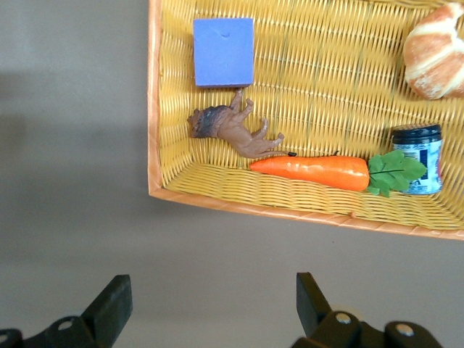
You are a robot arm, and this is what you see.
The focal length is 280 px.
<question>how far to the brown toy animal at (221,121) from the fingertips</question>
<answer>Looks like 20.1 centimeters.</answer>
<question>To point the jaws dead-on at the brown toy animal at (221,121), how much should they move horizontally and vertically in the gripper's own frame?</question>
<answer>To center the brown toy animal at (221,121) on the tool axis, the gripper moves 0.1 centimeters left and 10.2 centimeters up.</answer>
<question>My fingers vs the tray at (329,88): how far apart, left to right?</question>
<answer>13.0 centimeters right, approximately.</answer>
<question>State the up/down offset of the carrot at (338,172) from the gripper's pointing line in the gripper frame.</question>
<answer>Nudge it 4.3 centimeters up.</answer>
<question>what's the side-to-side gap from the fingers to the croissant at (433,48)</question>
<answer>22.0 centimeters right to line up with the croissant at (433,48).</answer>
